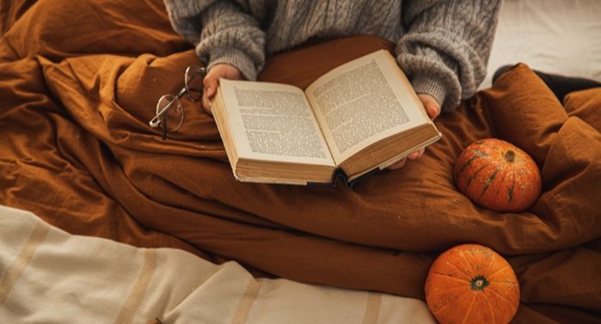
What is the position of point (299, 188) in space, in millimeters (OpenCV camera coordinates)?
(-1, 46, 905)

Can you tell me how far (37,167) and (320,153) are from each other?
55 centimetres

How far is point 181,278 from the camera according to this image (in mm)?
873

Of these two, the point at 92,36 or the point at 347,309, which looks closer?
the point at 347,309

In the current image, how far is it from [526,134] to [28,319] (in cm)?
90

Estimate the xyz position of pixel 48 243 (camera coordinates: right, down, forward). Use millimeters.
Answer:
(-426, 138, 882)

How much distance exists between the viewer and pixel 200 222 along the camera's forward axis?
93cm

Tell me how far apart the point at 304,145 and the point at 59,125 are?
0.54m

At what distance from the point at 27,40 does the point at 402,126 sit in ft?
2.86

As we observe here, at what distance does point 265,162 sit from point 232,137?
0.07m

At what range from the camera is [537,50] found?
1.41m

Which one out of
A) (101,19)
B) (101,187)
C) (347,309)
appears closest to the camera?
(347,309)

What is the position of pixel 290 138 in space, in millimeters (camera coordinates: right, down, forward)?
(-17, -38, 846)

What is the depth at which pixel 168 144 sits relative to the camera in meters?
0.96

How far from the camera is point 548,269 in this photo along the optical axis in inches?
33.3

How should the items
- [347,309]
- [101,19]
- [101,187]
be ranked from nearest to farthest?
1. [347,309]
2. [101,187]
3. [101,19]

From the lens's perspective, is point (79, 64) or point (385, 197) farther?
point (79, 64)

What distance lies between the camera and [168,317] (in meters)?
0.82

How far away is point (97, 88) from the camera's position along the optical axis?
1065mm

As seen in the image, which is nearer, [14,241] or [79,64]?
[14,241]

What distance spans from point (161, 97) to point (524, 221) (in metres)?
0.69

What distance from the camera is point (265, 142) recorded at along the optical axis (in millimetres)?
818

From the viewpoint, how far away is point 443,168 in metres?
0.96
